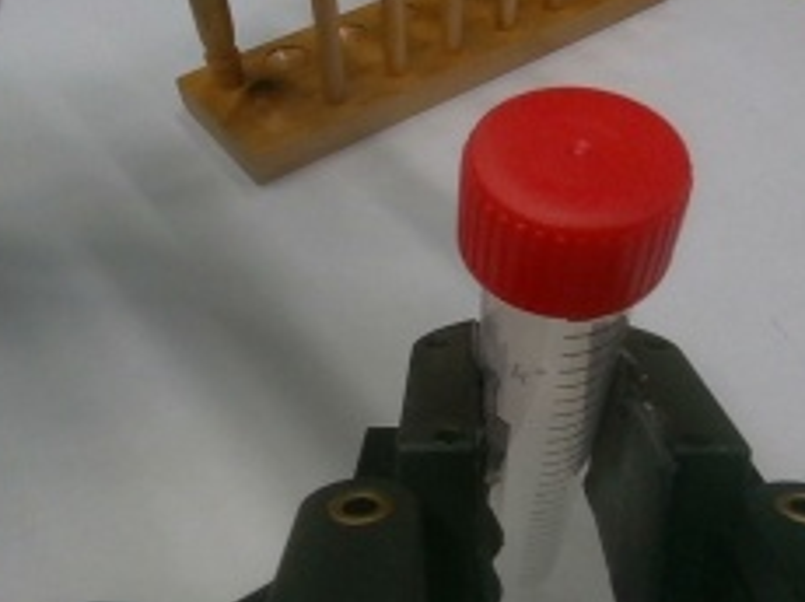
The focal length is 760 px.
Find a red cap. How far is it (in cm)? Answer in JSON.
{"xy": [575, 166], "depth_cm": 5.5}
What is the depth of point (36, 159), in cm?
31.1
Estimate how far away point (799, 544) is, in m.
0.07
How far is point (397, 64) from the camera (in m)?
0.32
